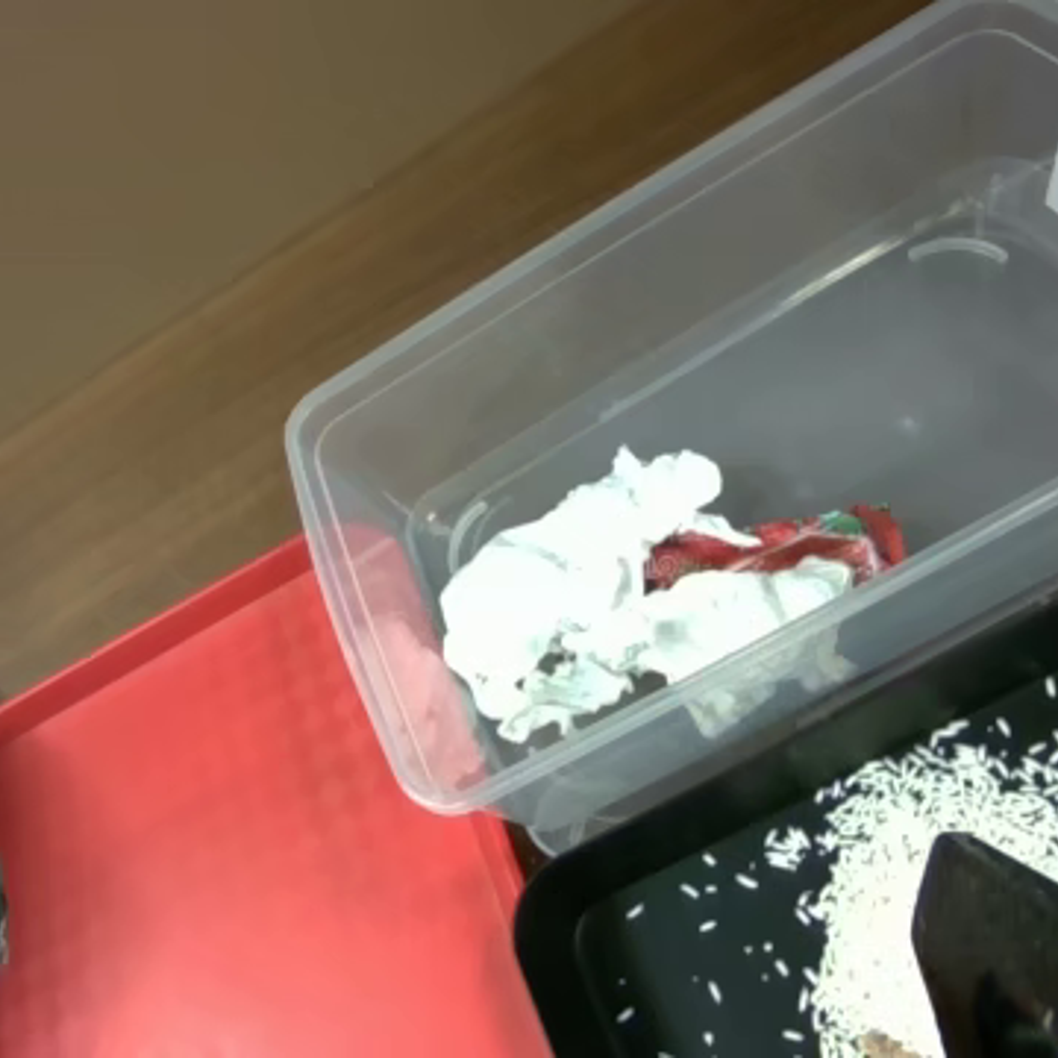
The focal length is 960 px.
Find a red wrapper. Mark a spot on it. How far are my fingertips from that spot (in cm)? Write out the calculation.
Where the fingertips would meet: pixel (456, 877), depth ≈ 9.5 cm
Red wrapper: pixel (856, 539), depth ≈ 34.4 cm
Forward = object depth − fingertip depth = 34.4 − 9.5 = 24.9 cm
Right of the fingertips ≈ 14.4 cm
Down from the fingertips ≈ -3.0 cm
Total distance = √(forward² + right² + down²) = √(24.9² + 14.4² + (-3.0)²) = 28.9 cm
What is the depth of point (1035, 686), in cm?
32.3
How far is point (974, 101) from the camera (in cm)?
37.0
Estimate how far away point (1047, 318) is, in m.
0.380
